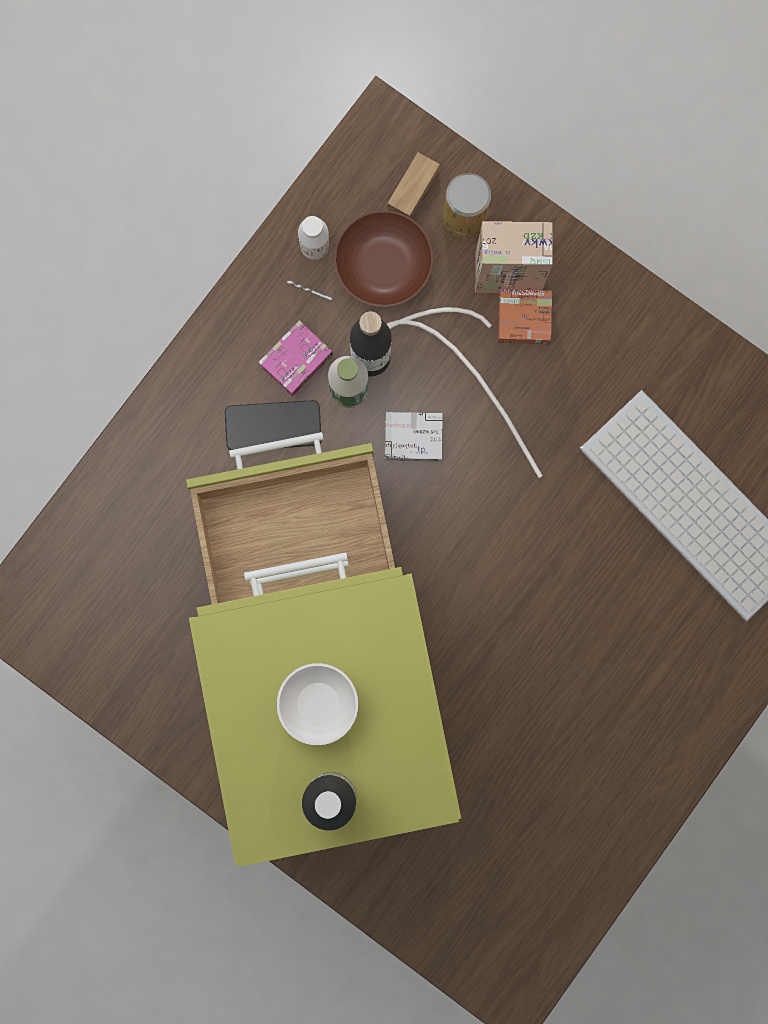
The range from the camera to the box seen at [413, 436] is 8.1ft.
In the real scene, the box seen at [413, 436] and the keyboard seen at [686, 500] are separated by 1.4ft, point to point.
Ranking the point at [62, 457] and the keyboard seen at [686, 500] by depth, the farther comes out as the point at [62, 457].
Between the point at [619, 481] and the point at [230, 615], the distance is 2.3ft.
Along the camera's viewing axis, the point at [230, 615] is 6.8ft out.
Seen from the camera, the point at [482, 135] lies at a depth of 10.6ft.
